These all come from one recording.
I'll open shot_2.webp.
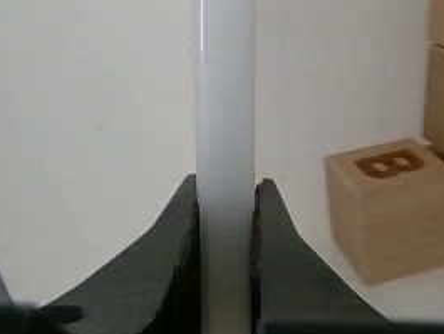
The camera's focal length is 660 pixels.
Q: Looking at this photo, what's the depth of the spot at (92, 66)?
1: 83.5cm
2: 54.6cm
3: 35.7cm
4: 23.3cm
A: 3
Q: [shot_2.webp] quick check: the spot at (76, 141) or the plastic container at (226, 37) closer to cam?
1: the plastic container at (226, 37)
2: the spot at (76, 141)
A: 1
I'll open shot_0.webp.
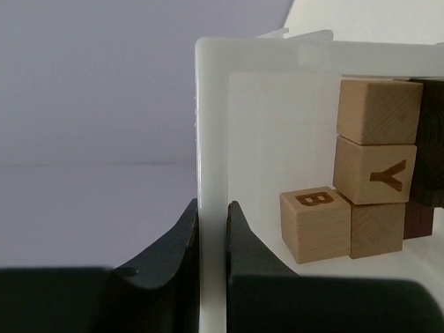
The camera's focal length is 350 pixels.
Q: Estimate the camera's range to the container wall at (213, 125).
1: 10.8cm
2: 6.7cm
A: 1
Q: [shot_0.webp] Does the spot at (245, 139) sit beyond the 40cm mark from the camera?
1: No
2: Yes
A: 1
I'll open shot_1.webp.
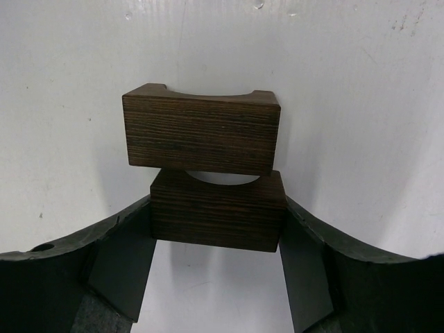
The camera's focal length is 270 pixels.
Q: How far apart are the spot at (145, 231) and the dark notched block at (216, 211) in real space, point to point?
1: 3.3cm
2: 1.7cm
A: 1
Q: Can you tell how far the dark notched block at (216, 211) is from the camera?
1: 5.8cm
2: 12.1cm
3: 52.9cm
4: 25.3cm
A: 2
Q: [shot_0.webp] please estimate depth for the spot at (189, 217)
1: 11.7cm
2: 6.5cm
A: 1
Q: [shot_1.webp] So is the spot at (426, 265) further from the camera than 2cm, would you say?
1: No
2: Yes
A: 2
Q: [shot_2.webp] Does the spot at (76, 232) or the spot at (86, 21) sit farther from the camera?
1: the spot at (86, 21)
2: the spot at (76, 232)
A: 2
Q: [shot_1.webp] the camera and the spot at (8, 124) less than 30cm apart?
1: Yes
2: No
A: 1
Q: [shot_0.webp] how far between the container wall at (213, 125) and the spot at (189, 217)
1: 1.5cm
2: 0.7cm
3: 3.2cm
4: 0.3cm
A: 3
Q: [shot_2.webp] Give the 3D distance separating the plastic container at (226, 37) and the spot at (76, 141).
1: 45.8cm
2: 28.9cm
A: 2
